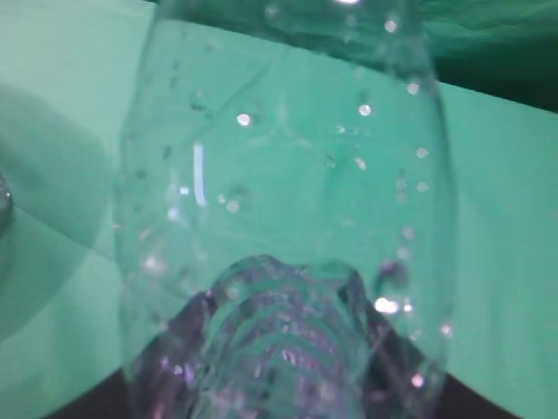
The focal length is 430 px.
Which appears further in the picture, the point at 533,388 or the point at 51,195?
the point at 51,195

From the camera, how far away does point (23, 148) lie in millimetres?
435

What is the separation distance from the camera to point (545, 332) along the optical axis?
11.84 inches

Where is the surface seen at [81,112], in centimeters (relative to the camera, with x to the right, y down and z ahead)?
(-22.2, -9.1, 48.0)

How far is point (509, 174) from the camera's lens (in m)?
0.413

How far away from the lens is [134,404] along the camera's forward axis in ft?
0.219

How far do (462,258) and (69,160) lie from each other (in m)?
0.374

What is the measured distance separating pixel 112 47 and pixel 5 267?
1.143 ft

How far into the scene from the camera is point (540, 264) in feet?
1.116

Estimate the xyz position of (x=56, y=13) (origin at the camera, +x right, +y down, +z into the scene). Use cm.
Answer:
(-33.4, -26.8, 64.1)

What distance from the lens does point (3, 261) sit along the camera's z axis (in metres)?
0.344

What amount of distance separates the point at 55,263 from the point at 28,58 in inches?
13.46

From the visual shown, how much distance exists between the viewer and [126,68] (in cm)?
54.3

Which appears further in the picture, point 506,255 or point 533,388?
point 506,255

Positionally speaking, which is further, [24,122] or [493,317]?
[24,122]

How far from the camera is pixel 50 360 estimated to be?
290 millimetres

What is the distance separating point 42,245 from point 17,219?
4.2 centimetres

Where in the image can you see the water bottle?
(289, 218)
